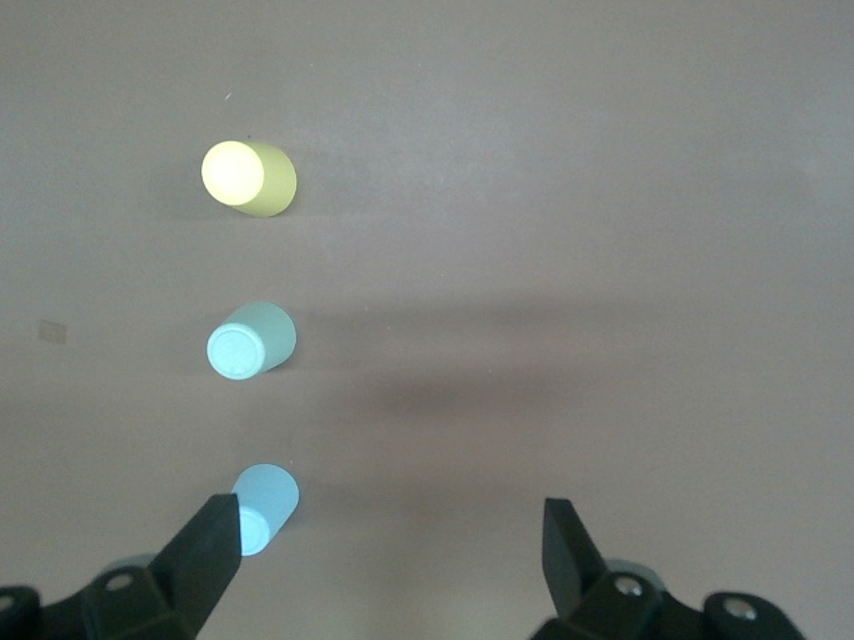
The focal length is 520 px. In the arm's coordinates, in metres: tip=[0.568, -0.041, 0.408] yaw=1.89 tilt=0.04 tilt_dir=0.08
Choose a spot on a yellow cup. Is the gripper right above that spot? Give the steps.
Yellow cup: at (250, 176)
Going straight down, the gripper lands at: (420, 317)
Offset right in the picture ≈ -0.151 m
Offset up in the picture ≈ 0.144 m
Picture right, in the arm's axes = (cos(yaw), sin(yaw)) = (cos(1.89), sin(1.89)) = (-0.314, 0.949)
Picture up, in the arm's axes = (-sin(yaw), cos(yaw)) = (-0.949, -0.314)
Move = offset right × picture right + offset up × picture up = -0.151 × (-0.314, 0.949) + 0.144 × (-0.949, -0.314) = (-0.089, -0.189) m
Target = tip + move = (0.568, -0.041) + (-0.089, -0.189) = (0.479, -0.230) m
Distance to move = √((-0.089)² + (-0.189)²) = 0.209 m
Lined up (within 0.02 m)? 0.209 ≥ 0.02, so no
